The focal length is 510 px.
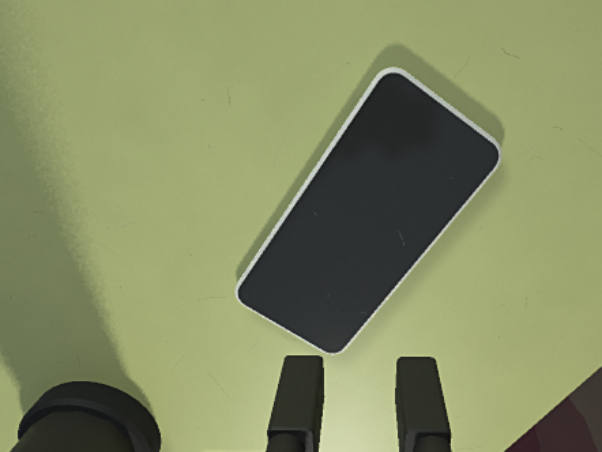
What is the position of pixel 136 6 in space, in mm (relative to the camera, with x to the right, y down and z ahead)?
(-77, -104, 264)

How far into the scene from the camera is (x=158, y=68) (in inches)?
10.76

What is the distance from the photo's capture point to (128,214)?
306 mm

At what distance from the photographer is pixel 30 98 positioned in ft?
0.947

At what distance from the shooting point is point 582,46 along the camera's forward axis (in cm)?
24.0

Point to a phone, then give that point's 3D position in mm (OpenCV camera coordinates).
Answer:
[368, 211], at (37, -7, 276)

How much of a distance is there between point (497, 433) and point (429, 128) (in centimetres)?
21.6

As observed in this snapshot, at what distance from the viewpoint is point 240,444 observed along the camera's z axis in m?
0.361

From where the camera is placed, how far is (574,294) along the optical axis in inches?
11.24

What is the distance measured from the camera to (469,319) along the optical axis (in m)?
0.301

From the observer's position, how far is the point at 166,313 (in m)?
0.328

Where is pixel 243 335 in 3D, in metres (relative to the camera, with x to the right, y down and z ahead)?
(-0.036, 0.070, 0.327)
